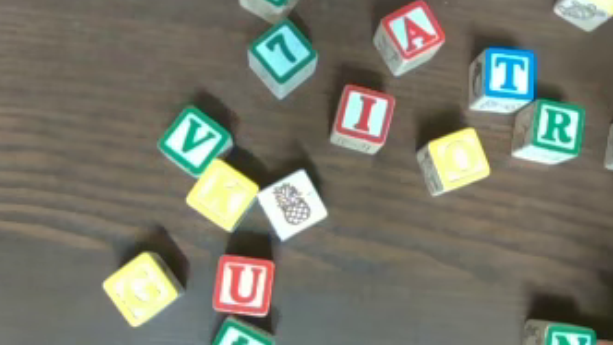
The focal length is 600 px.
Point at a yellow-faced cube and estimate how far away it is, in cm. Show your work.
Location: (224, 192)
Endpoints: (199, 178), (245, 211)
Size in pixels = sqrt((245 - 199)^2 + (211 - 178)^2) = 57 px
Physical size ≈ 3.2 cm
Depth = focal length * physical size / size in pixels = 600 * 3.2 / 57 = 33.7 cm
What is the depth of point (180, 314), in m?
0.354
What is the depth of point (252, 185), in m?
0.333
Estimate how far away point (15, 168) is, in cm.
35.5
